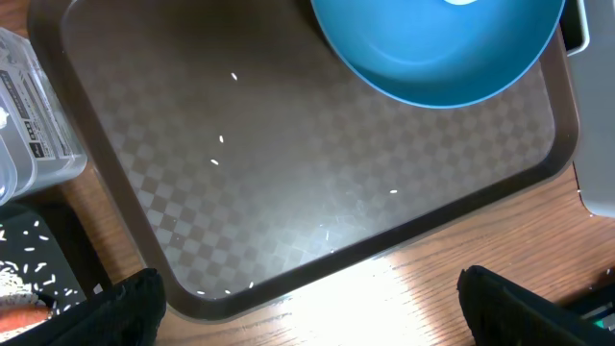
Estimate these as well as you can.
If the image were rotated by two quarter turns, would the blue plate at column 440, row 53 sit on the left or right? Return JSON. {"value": "left"}
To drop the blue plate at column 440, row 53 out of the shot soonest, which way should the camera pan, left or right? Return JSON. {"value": "left"}
